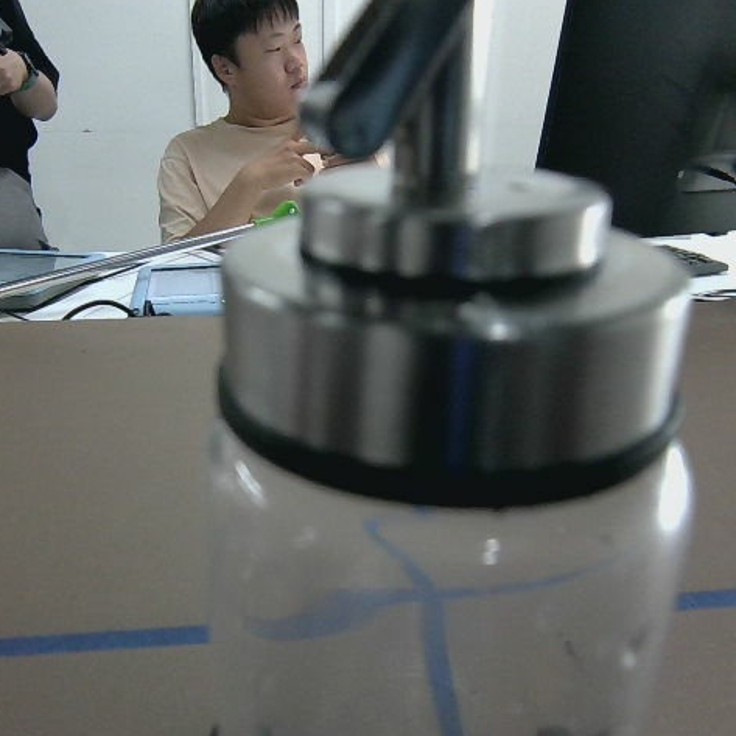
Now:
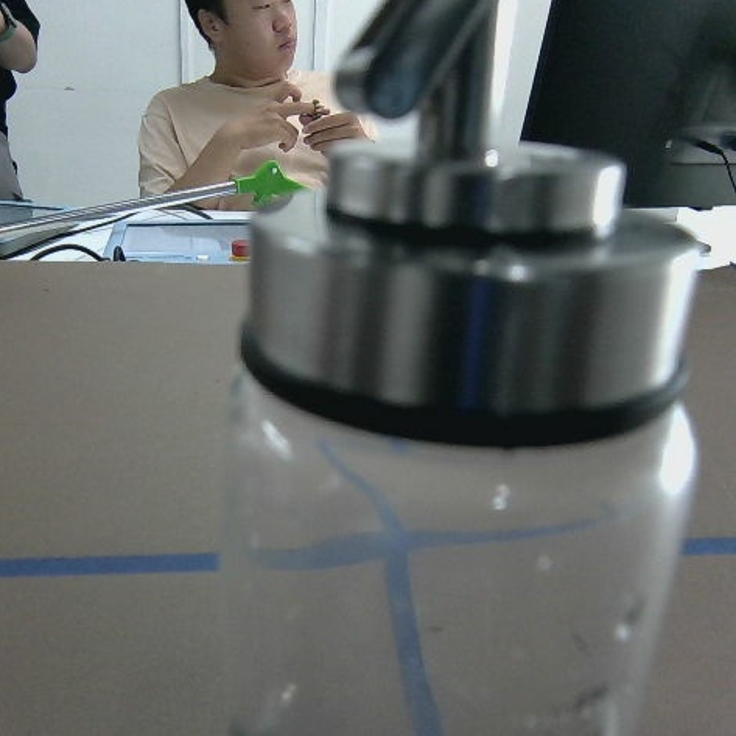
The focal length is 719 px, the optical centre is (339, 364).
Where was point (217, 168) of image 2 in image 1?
[238, 209]
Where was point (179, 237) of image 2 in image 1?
[204, 279]
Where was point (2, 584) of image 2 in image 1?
[67, 659]
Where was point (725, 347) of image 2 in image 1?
out of view
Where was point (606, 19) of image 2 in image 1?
[612, 59]
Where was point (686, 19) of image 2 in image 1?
[692, 54]
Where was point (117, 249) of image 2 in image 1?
[146, 303]
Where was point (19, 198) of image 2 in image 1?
[44, 245]
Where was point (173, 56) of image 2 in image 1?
[188, 98]
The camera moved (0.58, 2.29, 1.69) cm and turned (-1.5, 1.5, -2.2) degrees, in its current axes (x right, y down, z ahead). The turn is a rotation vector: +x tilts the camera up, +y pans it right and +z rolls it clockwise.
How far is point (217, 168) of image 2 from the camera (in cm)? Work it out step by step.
In image 1: (238, 209)
Lens distortion: small
Without the rotation = (238, 209) rotated by (1.5, -1.5, 2.2) degrees = (225, 184)
Shift in y = 184 − 168 = 16 px
Pixels from centre = 184 − 364 = -180 px
Depth = (focal length × move down − pixels from centre × move ahead) / shift = (719 × 2.29 − (-180) × 1.69) / 16 = (1646.51 − (-304.2)) / 16 = 1950.71 / 16 = 121.9 cm
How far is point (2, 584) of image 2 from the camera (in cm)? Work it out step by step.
In image 1: (67, 659)
Lens distortion: small
Without the rotation = (67, 659) rotated by (1.5, -1.5, 2.2) degrees = (37, 629)
Shift in y = 629 − 584 = 45 px
Pixels from centre = 629 − 364 = 265 px
Depth = (focal length × move down − pixels from centre × move ahead) / shift = (719 × 2.29 − 265 × 1.69) / 45 = (1646.51 − 447.85) / 45 = 1198.66 / 45 = 26.6 cm
